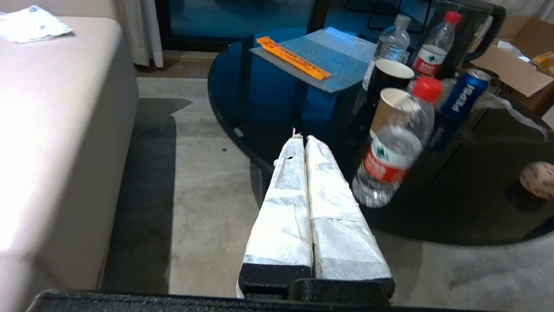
**Question:** Let me know the depth of the die seen at [538, 179].
**Answer:** 52.5 cm

**Question:** What's the distance from my viewpoint to the spot at pixel [157, 137]?
**Answer:** 115.9 cm

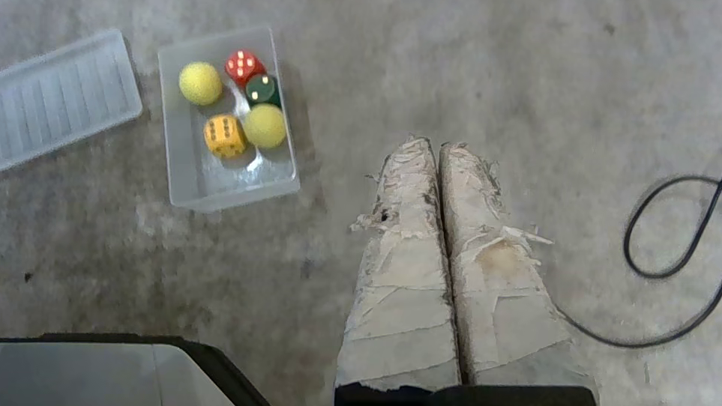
**Question:** Let me know the depth of the spot at pixel [12, 91].
**Answer:** 85.4 cm

**Question:** What's the distance from my viewpoint to the spot at pixel [67, 158]?
**Answer:** 80.6 cm

